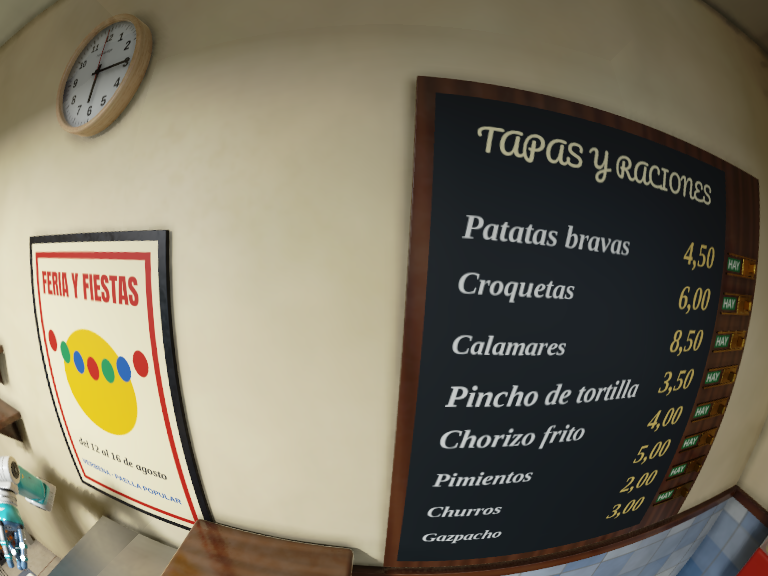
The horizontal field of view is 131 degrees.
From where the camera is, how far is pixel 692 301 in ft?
1.623

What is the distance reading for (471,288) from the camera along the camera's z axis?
502 mm

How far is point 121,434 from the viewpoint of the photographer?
58.3 cm

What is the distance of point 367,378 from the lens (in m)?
0.551

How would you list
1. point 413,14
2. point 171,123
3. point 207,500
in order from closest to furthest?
point 413,14
point 171,123
point 207,500

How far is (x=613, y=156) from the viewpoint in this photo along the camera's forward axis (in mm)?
462

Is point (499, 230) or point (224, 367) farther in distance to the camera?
point (224, 367)

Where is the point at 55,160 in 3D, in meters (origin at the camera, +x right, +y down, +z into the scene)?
(-0.811, -0.315, 0.500)

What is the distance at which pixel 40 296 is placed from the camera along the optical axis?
539mm

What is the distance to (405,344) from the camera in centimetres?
51.8

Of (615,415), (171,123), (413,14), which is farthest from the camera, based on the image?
(615,415)

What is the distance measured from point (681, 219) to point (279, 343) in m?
0.805

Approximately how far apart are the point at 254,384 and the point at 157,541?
75.6 cm

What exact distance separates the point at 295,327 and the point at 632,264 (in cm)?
60.6

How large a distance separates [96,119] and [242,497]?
87.2 centimetres

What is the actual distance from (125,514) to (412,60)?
1.390m

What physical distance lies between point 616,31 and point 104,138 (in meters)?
1.114

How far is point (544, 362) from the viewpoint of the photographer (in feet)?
1.700

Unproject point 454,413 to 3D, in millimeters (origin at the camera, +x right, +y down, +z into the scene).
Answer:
(120, 213, 534)

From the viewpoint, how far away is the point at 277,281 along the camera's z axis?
0.531m

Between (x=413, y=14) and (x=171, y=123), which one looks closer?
(x=413, y=14)

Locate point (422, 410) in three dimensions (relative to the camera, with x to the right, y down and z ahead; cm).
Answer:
(6.4, 20.5, 53.4)

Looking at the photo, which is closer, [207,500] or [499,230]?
[499,230]
